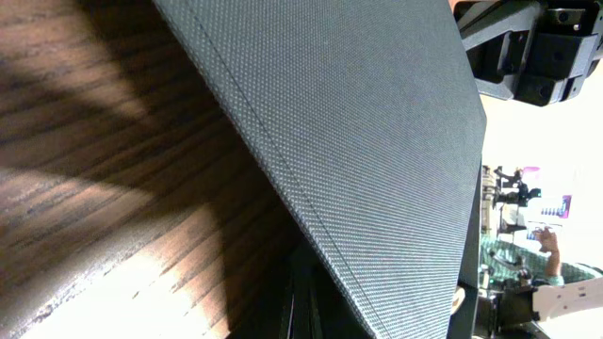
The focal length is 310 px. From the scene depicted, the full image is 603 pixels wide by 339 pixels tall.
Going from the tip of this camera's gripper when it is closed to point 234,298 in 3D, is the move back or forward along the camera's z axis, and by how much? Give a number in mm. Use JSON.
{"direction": "forward", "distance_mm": 41}

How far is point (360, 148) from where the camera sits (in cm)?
9.6

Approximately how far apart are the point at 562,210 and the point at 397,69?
2.922 m

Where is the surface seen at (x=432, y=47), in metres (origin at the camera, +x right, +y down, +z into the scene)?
(0.065, -0.061, 0.153)

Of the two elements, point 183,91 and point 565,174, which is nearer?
point 183,91

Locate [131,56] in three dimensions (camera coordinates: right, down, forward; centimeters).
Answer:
(-5.4, -3.6, 9.5)

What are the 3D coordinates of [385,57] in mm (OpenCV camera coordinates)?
(32, -43, 117)

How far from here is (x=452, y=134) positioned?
0.153 meters

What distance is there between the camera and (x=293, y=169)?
75 mm

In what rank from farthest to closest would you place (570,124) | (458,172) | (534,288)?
(570,124) > (534,288) > (458,172)

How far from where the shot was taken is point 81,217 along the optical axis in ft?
0.281

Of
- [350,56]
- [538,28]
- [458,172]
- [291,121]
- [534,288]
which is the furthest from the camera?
[534,288]

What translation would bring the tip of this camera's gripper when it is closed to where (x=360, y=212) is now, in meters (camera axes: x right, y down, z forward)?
(0.018, -0.021, -0.006)

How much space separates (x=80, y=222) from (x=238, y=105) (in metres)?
0.060

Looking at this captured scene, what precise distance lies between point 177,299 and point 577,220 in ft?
10.058

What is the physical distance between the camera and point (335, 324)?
59mm

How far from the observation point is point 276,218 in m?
0.159

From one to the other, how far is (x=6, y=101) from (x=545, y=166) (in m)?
2.873

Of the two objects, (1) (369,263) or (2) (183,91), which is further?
(2) (183,91)

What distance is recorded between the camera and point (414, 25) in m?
0.139

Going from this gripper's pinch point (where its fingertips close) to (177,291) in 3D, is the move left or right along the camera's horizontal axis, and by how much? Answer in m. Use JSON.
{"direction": "left", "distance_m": 0.045}

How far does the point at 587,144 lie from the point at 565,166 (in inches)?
7.51

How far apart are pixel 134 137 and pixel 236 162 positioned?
0.149 feet

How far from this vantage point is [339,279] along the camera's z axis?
80mm

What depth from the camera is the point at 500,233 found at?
7.843 ft

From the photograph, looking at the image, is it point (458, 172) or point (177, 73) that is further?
point (458, 172)

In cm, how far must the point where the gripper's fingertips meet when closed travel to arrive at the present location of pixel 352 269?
2.0
